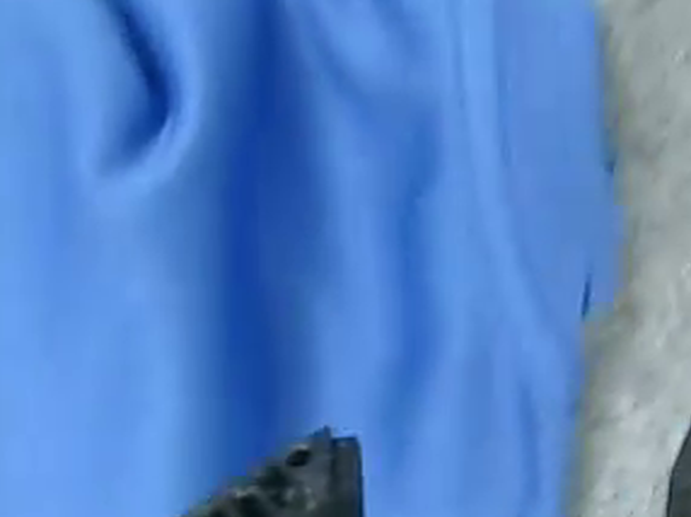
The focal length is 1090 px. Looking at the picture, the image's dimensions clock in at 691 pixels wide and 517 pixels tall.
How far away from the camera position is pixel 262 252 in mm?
208

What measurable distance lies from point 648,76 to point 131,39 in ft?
0.311

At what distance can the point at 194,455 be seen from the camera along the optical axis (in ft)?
0.681

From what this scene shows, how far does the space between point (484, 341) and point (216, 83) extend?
0.069 meters

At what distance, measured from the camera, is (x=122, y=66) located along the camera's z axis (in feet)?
0.667

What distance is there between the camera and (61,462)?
0.214 meters

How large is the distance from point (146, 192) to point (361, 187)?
39 mm

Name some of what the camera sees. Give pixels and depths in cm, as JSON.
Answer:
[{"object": "blue shirt", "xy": [80, 276], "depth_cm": 20.9}]

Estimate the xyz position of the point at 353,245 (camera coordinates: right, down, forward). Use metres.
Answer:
(0.002, -0.002, 0.207)

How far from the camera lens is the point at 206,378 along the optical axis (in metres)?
0.206

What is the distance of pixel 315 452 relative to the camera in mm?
126

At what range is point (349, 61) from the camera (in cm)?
20.2

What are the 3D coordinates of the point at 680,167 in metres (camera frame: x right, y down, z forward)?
(0.063, -0.017, 0.203)

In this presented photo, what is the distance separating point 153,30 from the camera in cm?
20.2

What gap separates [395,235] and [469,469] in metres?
0.048
